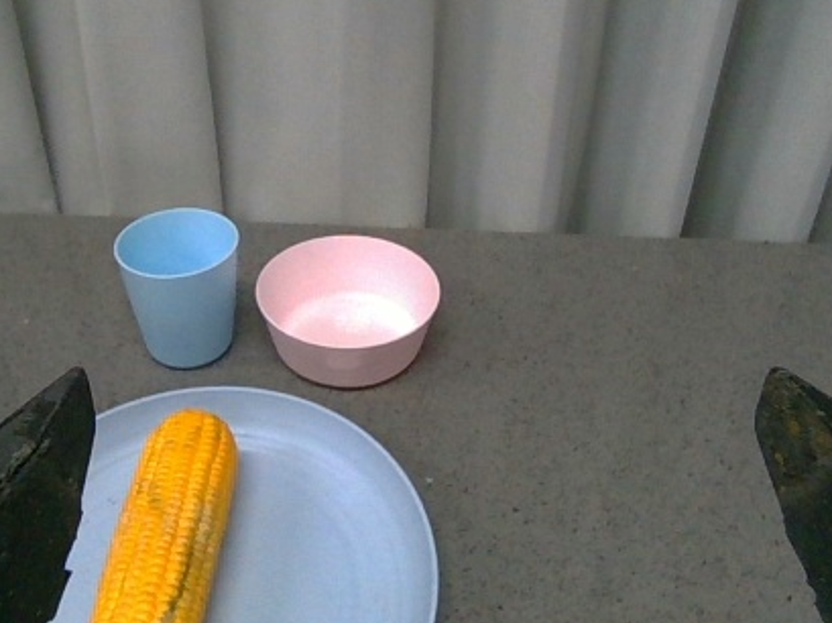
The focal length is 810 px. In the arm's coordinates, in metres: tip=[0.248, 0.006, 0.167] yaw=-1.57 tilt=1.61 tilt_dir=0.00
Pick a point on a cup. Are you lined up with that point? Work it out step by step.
Cup: at (177, 286)
Spot straight below the gripper: below the picture
Error right in the picture ~ -0.112 m
Error up in the picture ~ 0.330 m
Picture right, in the arm's axes = (cos(yaw), sin(yaw)) = (cos(-1.57), sin(-1.57)) = (0.001, -1.000)
Picture up, in the arm's axes = (-sin(yaw), cos(yaw)) = (1.000, 0.001)
Move = error right * picture right + error up * picture up = -0.112 * (0.001, -1.000) + 0.330 * (1.000, 0.001) = (0.330, 0.112) m
New position = tip + move = (0.248, 0.006) + (0.330, 0.112) = (0.578, 0.118) m
Length of the move = sqrt(0.330**2 + 0.112**2) = 0.348 m
Lined up (within 0.02 m)? 0.348 >= 0.02, so no
